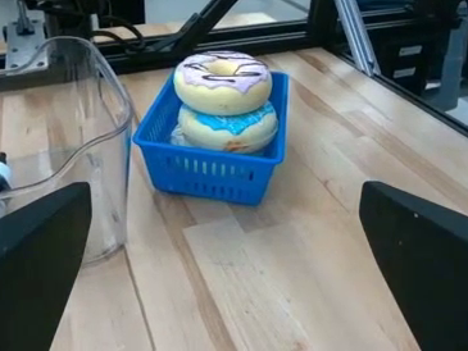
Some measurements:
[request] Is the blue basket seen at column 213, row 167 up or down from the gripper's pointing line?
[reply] Down
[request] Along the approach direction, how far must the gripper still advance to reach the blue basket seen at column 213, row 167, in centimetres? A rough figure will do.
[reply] Around 19 centimetres
